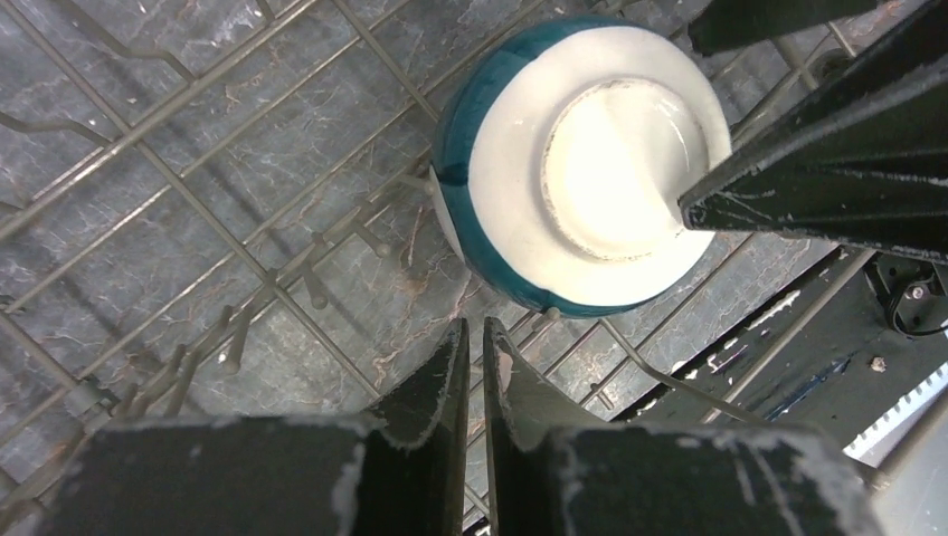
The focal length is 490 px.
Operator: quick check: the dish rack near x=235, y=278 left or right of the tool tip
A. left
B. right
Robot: A
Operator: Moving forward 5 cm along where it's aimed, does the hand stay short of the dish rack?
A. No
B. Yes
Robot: B
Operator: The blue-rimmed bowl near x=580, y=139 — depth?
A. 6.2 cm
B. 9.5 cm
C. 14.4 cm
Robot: C
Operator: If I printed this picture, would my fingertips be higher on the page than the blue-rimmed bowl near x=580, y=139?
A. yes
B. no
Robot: B
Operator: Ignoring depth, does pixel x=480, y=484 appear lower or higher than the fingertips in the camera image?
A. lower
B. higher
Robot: A
